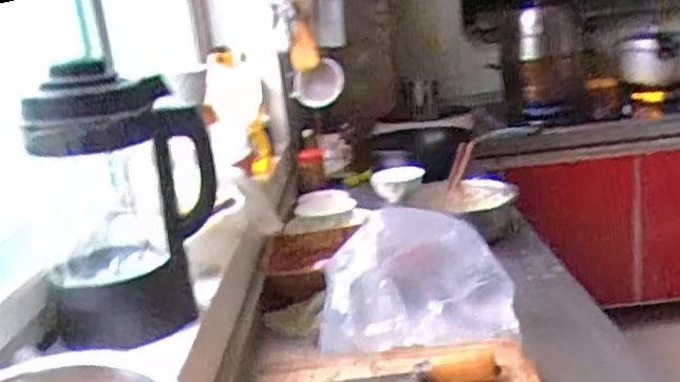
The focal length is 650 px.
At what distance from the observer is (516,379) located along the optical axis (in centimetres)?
74.0

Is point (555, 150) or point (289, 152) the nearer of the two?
point (289, 152)

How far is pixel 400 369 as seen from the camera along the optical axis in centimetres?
77.5

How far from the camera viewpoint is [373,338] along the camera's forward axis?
81.8 cm

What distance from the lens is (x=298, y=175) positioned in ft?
5.413

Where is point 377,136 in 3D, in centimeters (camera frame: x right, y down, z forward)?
(11.4, -16.6, 199.1)

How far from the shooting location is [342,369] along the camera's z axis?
32.11 inches

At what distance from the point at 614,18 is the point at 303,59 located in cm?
154.8

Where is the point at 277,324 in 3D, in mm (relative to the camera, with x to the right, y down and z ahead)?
(-95, 202, 989)

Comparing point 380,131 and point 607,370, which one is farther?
point 380,131

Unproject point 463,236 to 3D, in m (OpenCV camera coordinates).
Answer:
(0.162, 0.060, 0.859)

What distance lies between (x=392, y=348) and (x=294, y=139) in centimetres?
95.9

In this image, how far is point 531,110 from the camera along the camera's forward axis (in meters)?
2.361

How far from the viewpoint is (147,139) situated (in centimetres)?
67.5

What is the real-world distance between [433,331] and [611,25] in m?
2.168

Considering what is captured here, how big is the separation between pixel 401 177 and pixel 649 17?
136.8 cm

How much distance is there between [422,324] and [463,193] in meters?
0.629

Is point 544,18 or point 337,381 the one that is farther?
point 544,18

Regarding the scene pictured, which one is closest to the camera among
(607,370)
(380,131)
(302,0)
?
(607,370)

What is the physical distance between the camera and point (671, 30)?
7.704 feet

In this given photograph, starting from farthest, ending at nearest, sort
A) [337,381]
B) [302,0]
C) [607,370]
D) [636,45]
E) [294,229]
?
[636,45] → [302,0] → [294,229] → [607,370] → [337,381]

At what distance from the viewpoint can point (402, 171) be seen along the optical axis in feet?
5.063

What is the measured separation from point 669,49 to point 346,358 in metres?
1.894
